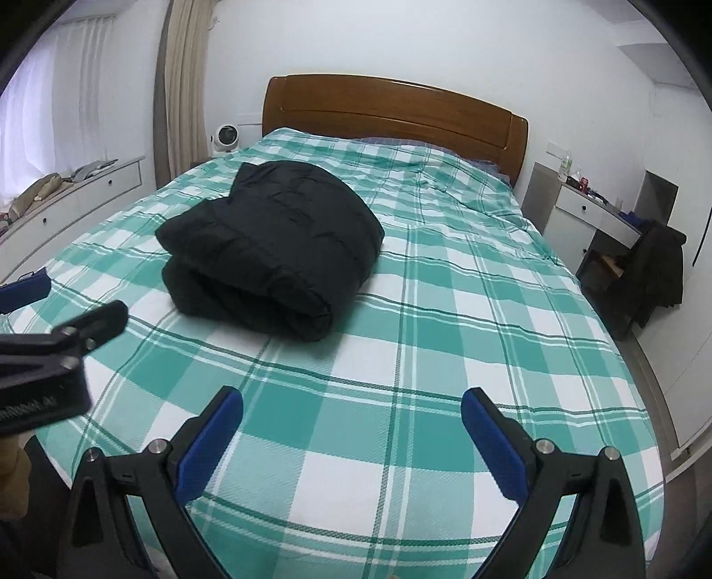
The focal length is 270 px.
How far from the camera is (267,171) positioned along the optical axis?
15.04 inches

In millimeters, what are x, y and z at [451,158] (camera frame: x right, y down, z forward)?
(569, -837, 1301)

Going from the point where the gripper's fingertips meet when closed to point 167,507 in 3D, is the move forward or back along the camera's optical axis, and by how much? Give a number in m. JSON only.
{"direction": "back", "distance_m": 0.087}

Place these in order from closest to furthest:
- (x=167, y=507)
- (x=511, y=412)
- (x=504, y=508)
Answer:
(x=167, y=507) → (x=504, y=508) → (x=511, y=412)

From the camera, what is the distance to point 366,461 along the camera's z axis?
0.24 m

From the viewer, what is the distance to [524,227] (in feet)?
2.89

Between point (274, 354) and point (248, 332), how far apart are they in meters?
0.06

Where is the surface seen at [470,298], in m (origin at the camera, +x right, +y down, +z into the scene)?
(0.230, -0.016, 0.486)

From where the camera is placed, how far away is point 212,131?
5.952 feet

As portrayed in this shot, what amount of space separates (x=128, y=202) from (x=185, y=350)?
2.11 meters

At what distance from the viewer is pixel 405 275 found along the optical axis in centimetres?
51.9

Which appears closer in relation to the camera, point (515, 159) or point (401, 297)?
point (401, 297)

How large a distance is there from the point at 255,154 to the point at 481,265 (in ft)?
4.25

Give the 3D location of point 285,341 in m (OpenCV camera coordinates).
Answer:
(-0.085, 0.045, 0.351)

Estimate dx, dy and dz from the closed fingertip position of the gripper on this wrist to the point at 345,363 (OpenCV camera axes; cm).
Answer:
(-0.7, 3.4, 20.9)

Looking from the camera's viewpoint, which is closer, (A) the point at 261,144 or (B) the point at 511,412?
(B) the point at 511,412

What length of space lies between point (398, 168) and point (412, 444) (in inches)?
53.83

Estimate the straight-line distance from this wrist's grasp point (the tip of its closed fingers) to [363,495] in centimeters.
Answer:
16.5

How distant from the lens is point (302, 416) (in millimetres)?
274

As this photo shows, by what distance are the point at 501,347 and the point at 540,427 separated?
0.15 metres

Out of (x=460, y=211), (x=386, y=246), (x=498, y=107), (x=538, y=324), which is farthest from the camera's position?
(x=498, y=107)

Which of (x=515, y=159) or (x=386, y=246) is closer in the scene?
(x=386, y=246)

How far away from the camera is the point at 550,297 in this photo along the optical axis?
0.52 m

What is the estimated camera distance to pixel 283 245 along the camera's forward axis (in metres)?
0.28

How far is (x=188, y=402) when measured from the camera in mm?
259

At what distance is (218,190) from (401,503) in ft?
3.15

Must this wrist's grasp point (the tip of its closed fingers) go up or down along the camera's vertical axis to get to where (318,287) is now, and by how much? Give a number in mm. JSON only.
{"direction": "up", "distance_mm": 58}
